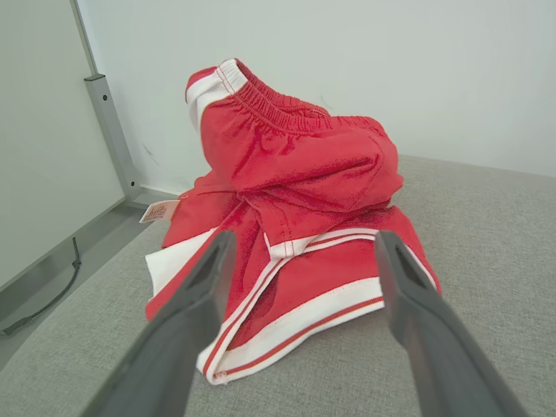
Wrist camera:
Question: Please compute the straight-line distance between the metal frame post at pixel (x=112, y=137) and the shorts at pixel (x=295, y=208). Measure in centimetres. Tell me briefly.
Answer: They're about 67.1 cm apart.

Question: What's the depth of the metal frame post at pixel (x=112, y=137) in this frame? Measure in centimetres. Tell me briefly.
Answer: That's 79.1 cm.

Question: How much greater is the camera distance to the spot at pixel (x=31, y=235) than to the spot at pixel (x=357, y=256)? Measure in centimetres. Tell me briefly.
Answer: The spot at pixel (x=31, y=235) sits 45.7 cm further back.

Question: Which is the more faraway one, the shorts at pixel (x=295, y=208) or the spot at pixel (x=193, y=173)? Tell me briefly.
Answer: the spot at pixel (x=193, y=173)

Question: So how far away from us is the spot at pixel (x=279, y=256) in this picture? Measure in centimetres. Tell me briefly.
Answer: Estimated at 24.1 cm.

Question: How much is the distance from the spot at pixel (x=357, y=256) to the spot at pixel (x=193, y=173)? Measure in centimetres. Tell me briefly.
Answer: ~66.2 cm

